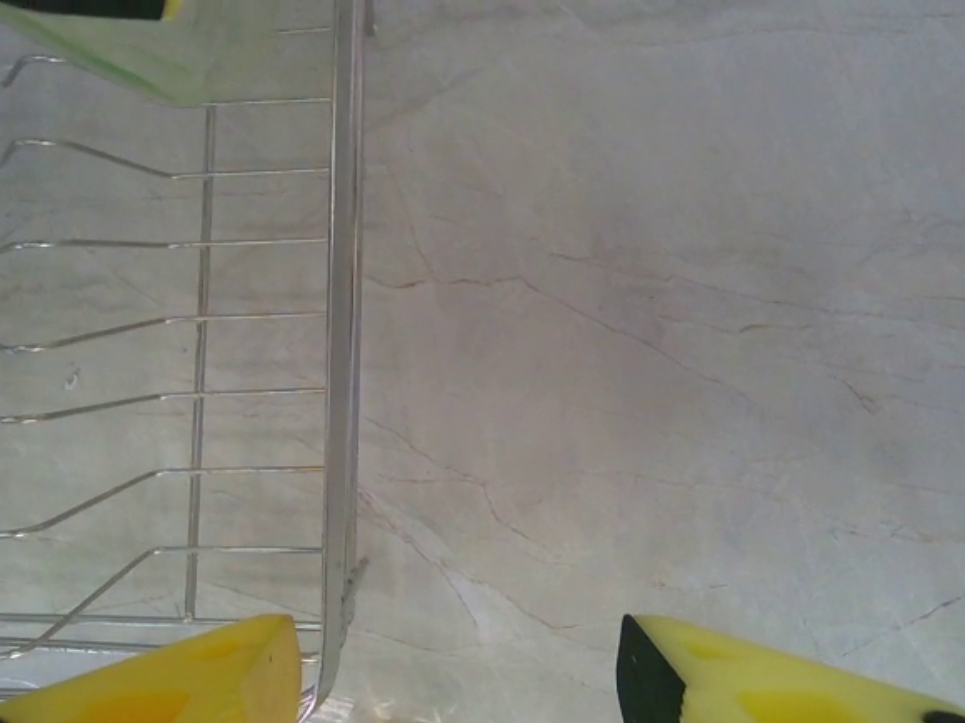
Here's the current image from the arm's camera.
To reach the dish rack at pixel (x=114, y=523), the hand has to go left.
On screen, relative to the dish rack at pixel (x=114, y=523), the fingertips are lower.
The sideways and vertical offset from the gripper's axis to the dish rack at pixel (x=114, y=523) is 14.8 cm to the left and 10.0 cm down.
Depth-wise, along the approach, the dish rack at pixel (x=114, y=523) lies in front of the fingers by 16.2 cm.
